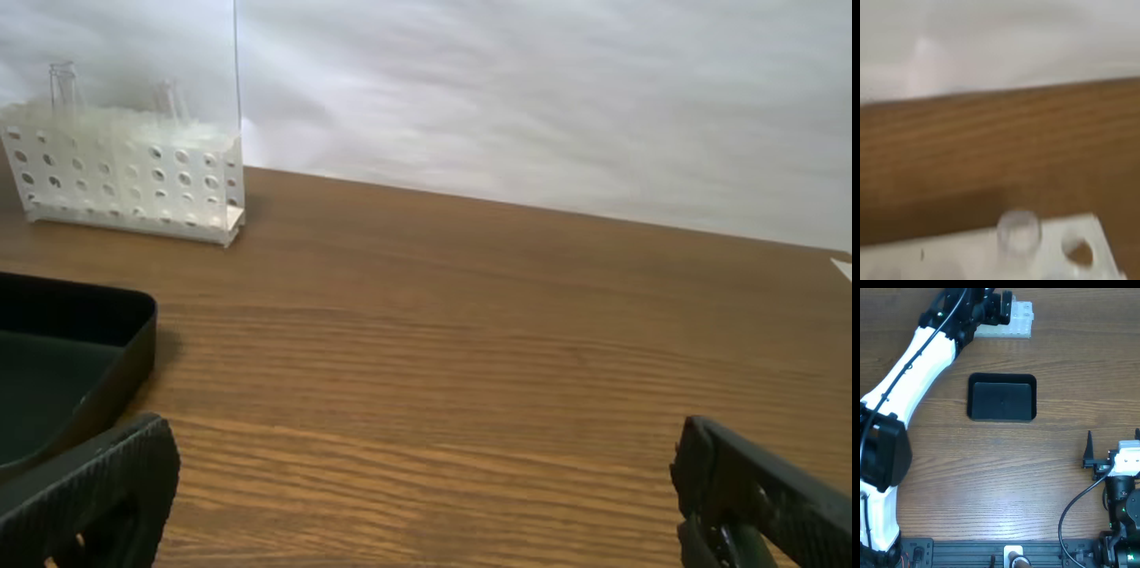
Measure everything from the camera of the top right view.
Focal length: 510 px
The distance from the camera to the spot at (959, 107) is 38.1 cm.
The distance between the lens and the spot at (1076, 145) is 39.0 cm.
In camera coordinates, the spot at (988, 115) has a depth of 38.4 cm.
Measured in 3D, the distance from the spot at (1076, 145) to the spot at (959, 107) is 8.9 cm.
